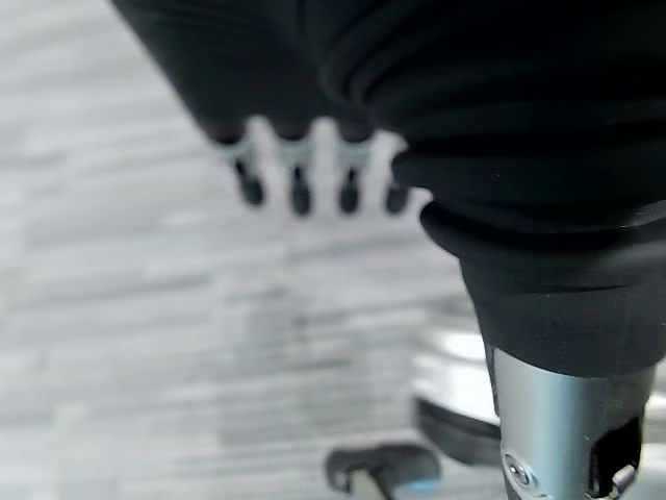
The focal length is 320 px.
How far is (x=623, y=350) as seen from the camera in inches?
3.71

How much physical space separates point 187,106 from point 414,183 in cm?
6.7

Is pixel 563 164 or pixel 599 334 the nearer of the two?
pixel 563 164

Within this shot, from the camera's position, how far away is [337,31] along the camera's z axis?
6.1 cm

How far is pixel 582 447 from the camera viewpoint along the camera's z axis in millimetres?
102

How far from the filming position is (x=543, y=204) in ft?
0.211

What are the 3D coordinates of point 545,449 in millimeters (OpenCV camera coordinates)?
(69, 60, 109)

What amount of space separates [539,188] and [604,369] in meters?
0.071

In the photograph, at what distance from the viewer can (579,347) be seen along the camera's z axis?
9.5 cm

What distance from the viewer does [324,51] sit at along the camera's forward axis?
0.066 meters

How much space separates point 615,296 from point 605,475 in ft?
0.210

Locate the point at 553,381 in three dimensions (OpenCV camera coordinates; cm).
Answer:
(6.6, 3.5, 10.1)

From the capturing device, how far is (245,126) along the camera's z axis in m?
0.098

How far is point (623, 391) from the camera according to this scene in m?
0.102

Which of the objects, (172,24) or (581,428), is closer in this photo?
(172,24)

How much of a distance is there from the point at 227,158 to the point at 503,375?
12.2cm

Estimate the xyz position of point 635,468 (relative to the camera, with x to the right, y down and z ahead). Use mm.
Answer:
(152, 102, 165)

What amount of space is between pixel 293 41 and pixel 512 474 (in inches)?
6.26

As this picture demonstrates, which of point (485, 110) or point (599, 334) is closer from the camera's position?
point (485, 110)

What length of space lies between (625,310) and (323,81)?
0.322 feet

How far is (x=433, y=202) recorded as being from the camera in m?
0.084
